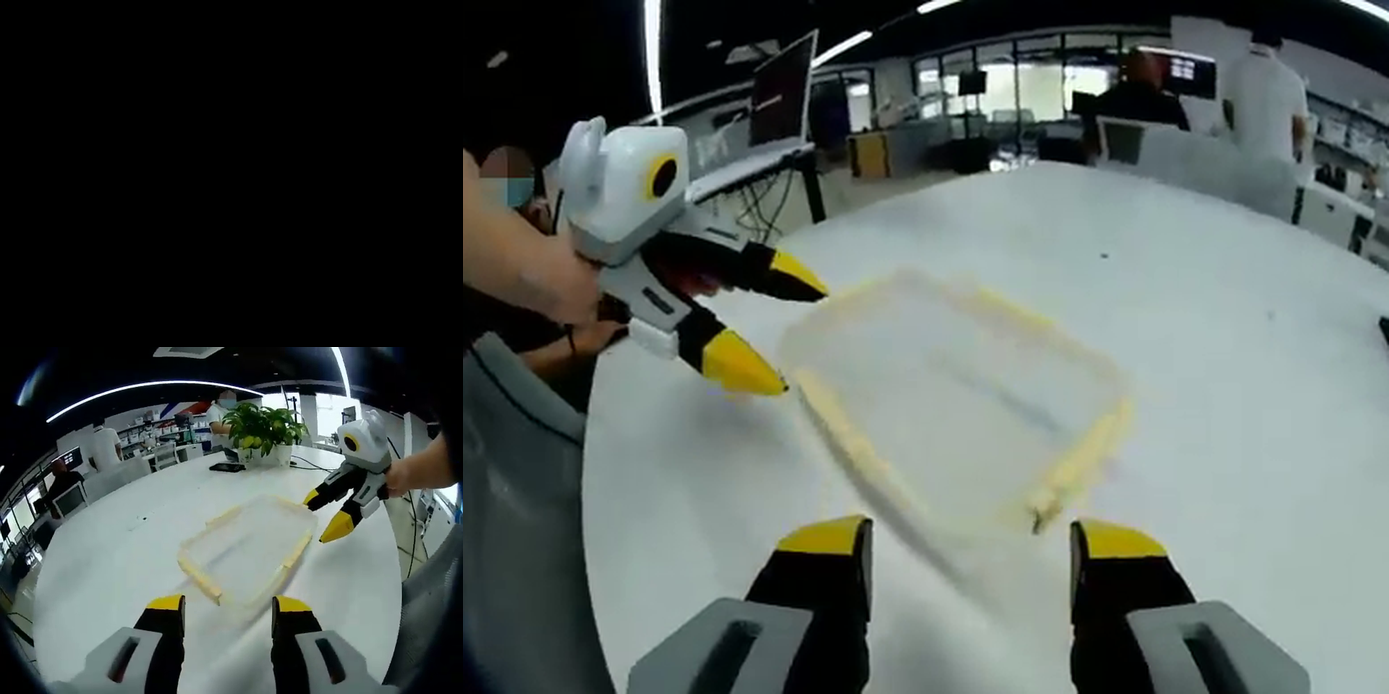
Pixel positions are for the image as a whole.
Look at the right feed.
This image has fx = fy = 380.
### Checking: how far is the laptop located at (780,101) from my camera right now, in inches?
approximately 24.7 inches

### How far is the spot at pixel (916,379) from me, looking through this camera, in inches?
approximately 10.6 inches

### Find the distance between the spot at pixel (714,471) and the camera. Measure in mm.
approximately 219 millimeters

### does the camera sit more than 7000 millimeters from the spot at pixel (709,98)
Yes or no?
no

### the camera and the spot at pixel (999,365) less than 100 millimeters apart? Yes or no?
no

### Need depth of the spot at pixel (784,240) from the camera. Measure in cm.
approximately 62.0 centimeters

